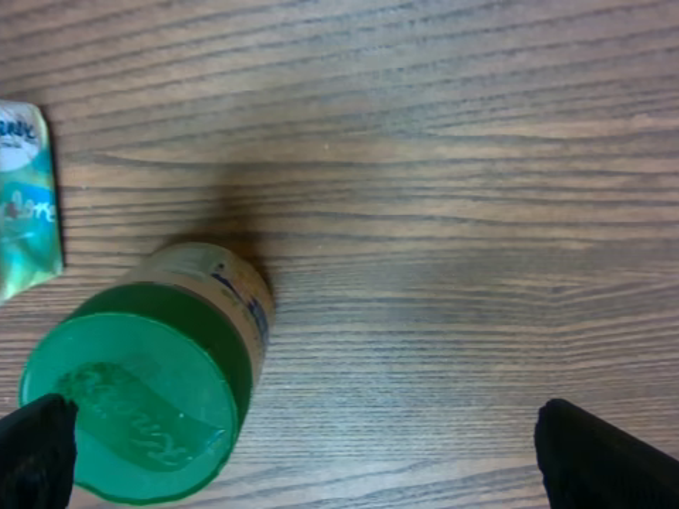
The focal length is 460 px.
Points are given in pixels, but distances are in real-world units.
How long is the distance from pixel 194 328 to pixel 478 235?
5.13 inches

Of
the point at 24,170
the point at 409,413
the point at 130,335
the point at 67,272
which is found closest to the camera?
the point at 130,335

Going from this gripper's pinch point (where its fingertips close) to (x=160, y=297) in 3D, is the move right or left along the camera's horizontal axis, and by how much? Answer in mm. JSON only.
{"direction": "left", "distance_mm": 49}

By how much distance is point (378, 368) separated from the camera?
0.724ft

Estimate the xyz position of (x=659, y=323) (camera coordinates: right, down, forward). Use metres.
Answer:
(0.147, 0.032, 0.217)

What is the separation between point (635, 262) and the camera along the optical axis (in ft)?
0.686

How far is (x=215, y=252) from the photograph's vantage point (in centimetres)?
18.8

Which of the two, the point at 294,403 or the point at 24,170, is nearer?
the point at 24,170

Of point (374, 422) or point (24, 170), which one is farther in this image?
point (374, 422)

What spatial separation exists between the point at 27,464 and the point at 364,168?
0.154 m

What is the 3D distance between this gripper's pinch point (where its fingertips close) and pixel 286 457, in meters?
0.157

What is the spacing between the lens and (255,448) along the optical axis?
0.232 meters

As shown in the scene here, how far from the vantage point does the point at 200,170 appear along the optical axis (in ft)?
0.639

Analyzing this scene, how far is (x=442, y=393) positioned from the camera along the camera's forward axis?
0.738 ft

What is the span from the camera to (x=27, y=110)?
0.176 meters

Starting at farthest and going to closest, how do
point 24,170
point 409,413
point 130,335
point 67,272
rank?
point 409,413 > point 67,272 > point 24,170 > point 130,335

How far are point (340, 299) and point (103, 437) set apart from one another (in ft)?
0.364

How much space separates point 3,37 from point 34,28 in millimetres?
14

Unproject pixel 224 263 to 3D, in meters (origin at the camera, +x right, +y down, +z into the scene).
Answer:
(-0.046, 0.004, 0.179)

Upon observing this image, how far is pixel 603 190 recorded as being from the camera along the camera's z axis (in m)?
0.200

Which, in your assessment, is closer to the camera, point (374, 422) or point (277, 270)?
point (277, 270)

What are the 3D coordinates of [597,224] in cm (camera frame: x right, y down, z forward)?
(11.2, -1.3, 20.4)

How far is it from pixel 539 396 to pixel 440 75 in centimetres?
15.7

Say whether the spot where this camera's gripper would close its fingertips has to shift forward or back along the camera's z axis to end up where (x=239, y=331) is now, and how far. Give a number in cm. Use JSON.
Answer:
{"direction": "forward", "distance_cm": 5.7}

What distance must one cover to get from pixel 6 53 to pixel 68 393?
147 mm

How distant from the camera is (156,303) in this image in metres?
0.132

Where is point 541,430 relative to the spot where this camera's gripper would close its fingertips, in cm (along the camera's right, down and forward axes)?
(4.6, 0.2, 0.2)
